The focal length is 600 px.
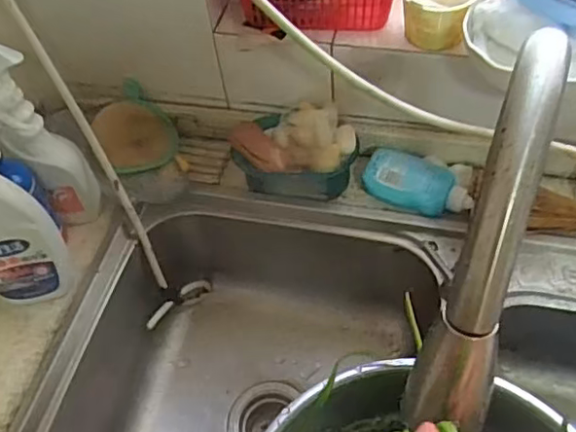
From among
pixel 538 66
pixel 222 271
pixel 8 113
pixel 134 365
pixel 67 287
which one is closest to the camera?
pixel 538 66

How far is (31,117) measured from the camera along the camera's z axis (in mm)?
643

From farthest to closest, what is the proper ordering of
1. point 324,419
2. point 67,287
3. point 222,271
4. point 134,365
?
1. point 222,271
2. point 134,365
3. point 67,287
4. point 324,419

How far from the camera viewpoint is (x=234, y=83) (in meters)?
0.762

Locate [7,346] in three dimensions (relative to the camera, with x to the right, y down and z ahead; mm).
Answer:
(-311, 145, 662)

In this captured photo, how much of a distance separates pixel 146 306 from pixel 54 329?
0.440 feet

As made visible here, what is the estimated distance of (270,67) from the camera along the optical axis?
726 millimetres

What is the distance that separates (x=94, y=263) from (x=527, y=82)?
1.799ft

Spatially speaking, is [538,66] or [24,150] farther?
[24,150]

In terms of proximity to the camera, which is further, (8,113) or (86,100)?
(86,100)

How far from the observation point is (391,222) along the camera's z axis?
0.722 m

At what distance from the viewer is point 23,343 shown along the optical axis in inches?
26.07

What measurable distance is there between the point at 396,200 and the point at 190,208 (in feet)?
0.856

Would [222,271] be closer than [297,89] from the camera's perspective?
No

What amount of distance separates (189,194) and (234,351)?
0.239 metres

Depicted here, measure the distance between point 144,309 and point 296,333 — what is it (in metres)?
0.217

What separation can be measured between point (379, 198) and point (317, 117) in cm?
12.4

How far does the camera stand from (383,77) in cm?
72.1

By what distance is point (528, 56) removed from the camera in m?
0.320

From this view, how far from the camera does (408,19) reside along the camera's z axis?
2.138 feet

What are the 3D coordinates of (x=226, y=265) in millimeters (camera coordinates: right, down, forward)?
(-92, 73, 889)

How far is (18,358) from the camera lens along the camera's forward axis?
0.651 metres

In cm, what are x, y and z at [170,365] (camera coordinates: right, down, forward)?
(-16.3, 20.8, 83.0)
